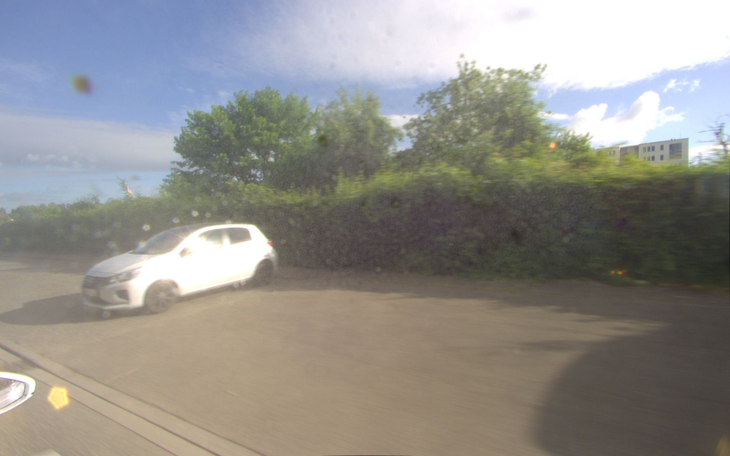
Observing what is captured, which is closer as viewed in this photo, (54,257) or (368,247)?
(368,247)

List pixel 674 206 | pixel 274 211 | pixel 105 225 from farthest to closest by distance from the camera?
pixel 105 225, pixel 274 211, pixel 674 206

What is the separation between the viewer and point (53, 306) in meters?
7.52

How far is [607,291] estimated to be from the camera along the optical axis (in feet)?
21.1

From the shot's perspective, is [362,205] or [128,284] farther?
[362,205]

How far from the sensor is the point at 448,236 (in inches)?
355

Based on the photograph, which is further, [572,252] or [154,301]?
[572,252]

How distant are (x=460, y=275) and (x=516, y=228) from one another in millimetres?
1647

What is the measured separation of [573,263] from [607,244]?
0.69 metres

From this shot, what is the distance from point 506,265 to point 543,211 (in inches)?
52.3

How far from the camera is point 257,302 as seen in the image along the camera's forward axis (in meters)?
6.86

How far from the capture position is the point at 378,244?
9.68 metres

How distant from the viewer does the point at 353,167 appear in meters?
13.7

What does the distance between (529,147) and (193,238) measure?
924 cm

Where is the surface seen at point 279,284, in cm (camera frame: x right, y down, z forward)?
(-202, 113, 881)

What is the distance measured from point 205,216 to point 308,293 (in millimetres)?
8055

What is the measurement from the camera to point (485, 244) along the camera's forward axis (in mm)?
8385

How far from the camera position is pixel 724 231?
6.26m

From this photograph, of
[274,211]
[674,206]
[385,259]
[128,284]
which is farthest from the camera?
[274,211]

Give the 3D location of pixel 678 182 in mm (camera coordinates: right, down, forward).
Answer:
(5599, -902, 6676)

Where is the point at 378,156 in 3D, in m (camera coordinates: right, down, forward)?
(0.49, -2.92, 14.45)

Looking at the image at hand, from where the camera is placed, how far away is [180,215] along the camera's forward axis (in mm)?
14864

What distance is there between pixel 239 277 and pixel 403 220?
4016 mm
